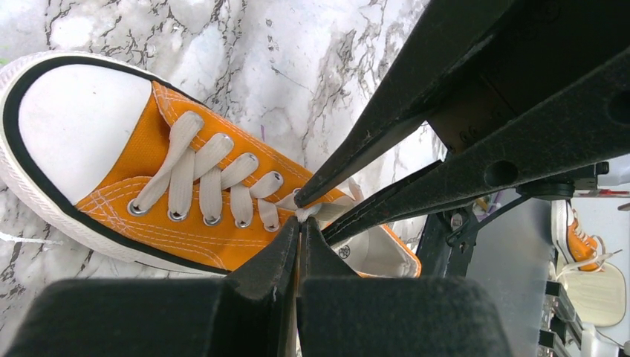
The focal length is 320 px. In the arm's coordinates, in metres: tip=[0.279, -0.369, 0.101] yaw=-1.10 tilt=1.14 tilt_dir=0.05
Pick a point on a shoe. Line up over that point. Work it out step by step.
Shoe: pixel (160, 186)
Spot straight below the gripper: (262, 222)
Error right in the picture ≈ -0.052 m
Error up in the picture ≈ 0.016 m
Picture right, in the arm's axes = (cos(yaw), sin(yaw)) = (cos(-1.10), sin(-1.10)) = (0.454, -0.891)
Picture up, in the arm's axes = (-sin(yaw), cos(yaw)) = (0.891, 0.454)
Move = error right * picture right + error up * picture up = -0.052 * (0.454, -0.891) + 0.016 * (0.891, 0.454) = (-0.009, 0.054) m
Goal = tip + move = (0.279, -0.369) + (-0.009, 0.054) = (0.270, -0.315) m
Length of the move = sqrt((-0.009)^2 + 0.054^2) = 0.055 m
Lined up before moving (within 0.02 m)? 0.055 >= 0.02, so no
